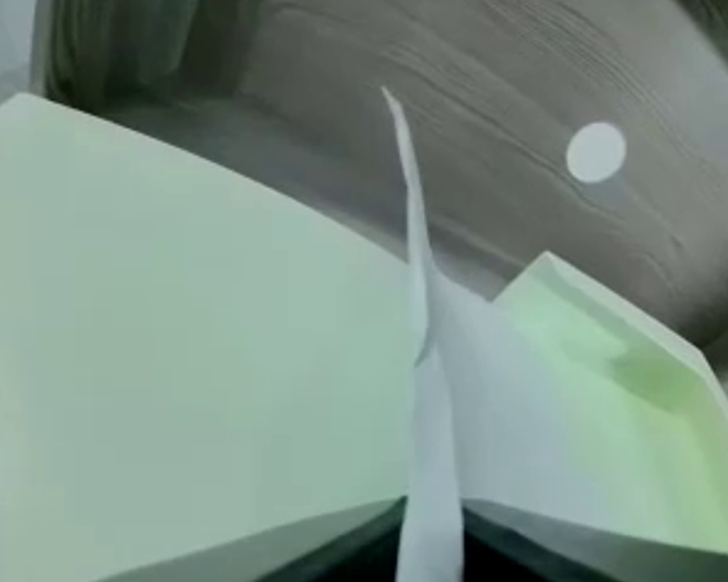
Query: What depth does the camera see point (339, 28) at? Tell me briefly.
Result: Point (339, 28) sits 8.8 in from the camera.
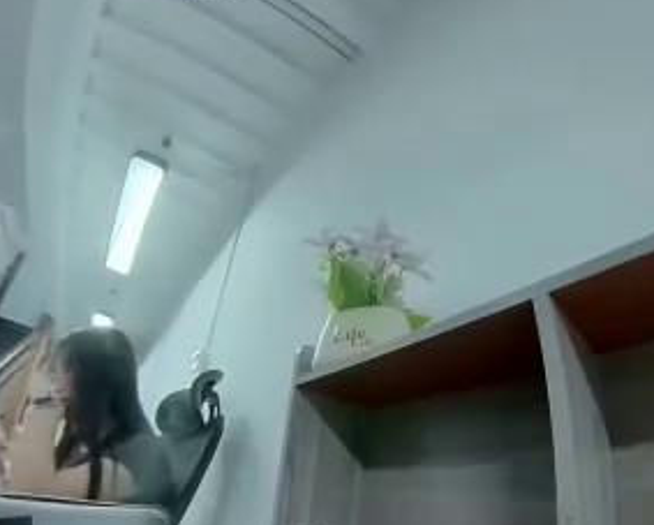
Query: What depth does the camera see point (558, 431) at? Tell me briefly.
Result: Point (558, 431) sits 6.6 in from the camera.
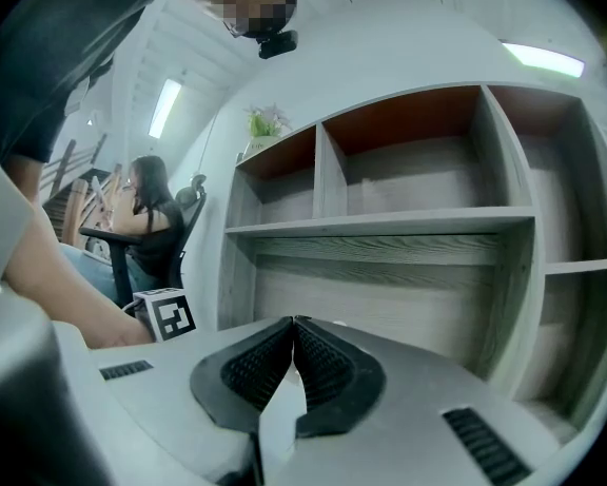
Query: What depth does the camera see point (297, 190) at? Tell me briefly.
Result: Point (297, 190) sits 18.1 in from the camera.
